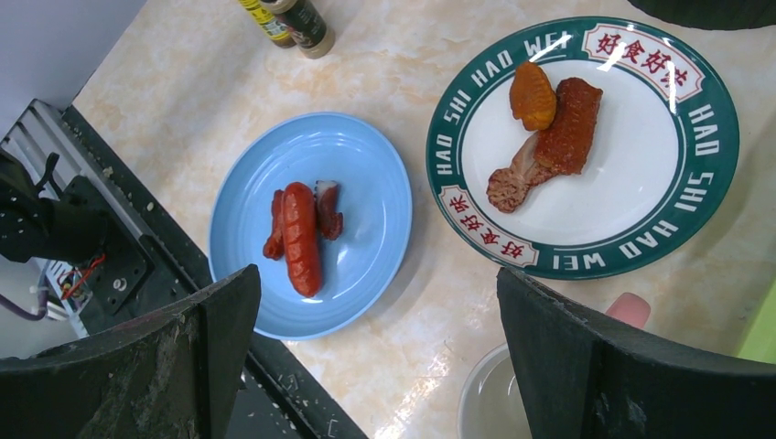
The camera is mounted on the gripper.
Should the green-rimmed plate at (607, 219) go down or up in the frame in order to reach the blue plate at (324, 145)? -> up
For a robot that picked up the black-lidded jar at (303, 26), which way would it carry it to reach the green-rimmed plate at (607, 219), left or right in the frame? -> right
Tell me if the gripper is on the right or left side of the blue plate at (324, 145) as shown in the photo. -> right
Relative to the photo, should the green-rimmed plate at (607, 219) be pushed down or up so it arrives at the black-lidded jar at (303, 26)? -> up
